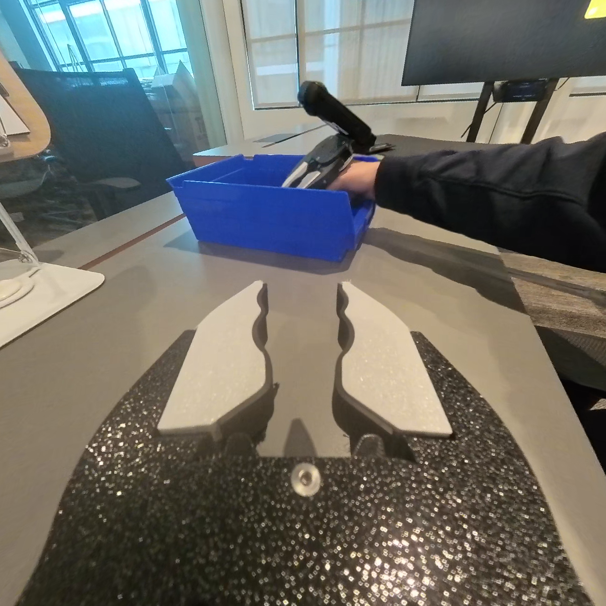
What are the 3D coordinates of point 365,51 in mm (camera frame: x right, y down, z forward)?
(741, -2954, 2992)

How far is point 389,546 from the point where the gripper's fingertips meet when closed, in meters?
0.11

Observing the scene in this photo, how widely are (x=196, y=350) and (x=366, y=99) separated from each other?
4.19 meters

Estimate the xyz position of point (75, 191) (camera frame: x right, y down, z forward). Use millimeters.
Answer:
(-2468, -1207, 2759)

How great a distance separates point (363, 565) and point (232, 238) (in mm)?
425

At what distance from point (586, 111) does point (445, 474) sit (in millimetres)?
4286

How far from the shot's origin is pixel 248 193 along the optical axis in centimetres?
34.4

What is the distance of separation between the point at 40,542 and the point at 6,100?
1.563 ft

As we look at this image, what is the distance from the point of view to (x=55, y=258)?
0.42 metres

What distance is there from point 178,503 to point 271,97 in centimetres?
464.3

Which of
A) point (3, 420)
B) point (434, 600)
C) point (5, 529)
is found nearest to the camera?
point (434, 600)

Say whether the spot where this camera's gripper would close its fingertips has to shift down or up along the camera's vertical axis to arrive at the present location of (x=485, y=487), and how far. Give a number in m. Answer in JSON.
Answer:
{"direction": "down", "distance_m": 0.047}

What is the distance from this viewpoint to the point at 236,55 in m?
3.40

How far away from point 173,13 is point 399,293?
5010 mm

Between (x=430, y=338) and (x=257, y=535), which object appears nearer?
(x=257, y=535)

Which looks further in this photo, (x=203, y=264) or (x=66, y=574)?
(x=203, y=264)

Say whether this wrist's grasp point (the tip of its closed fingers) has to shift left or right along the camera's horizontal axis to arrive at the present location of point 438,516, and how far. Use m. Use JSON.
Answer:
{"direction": "right", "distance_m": 0.023}

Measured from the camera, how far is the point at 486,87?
6.447 feet

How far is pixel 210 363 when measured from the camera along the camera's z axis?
0.08 meters

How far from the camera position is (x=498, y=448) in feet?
0.19

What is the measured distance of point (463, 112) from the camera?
2.92 meters

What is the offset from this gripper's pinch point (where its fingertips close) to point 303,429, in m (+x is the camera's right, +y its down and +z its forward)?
(0.000, 0.103, 0.044)

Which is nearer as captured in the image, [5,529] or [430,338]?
[5,529]

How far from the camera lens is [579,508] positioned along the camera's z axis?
0.15 m

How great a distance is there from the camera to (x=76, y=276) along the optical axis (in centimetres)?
36.6

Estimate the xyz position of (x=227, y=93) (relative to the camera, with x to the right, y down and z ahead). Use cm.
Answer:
(-106.6, -294.0, 356.9)

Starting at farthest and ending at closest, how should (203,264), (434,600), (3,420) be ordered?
(203,264)
(3,420)
(434,600)
